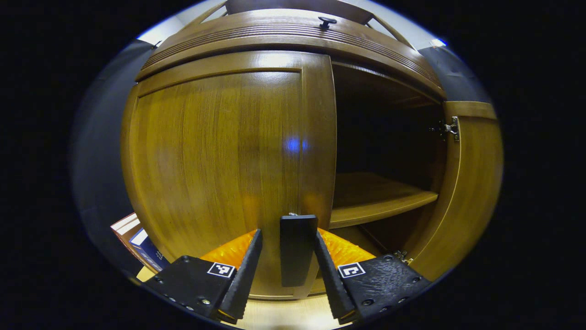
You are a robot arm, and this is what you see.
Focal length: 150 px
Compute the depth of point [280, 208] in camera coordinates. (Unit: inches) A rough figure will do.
6 in, roughly.
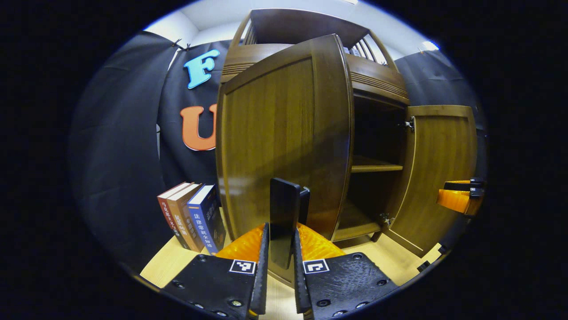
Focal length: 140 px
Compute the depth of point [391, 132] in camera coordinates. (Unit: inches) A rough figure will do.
15 in, roughly.
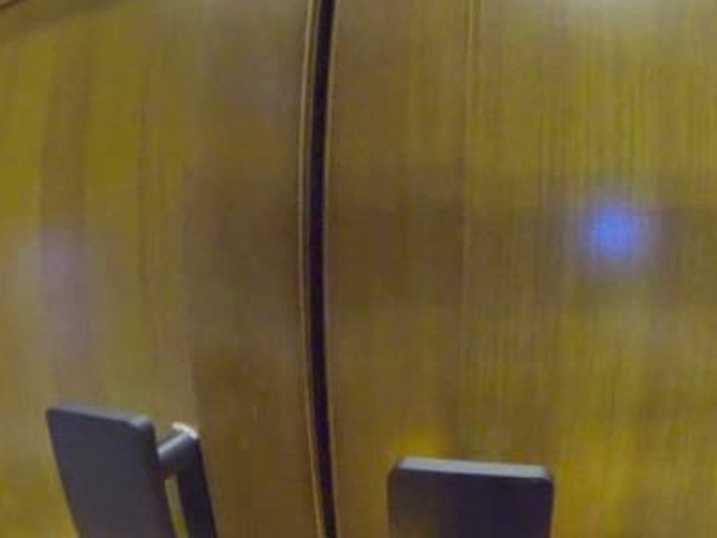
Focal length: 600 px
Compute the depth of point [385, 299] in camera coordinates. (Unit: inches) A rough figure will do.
5 in, roughly.
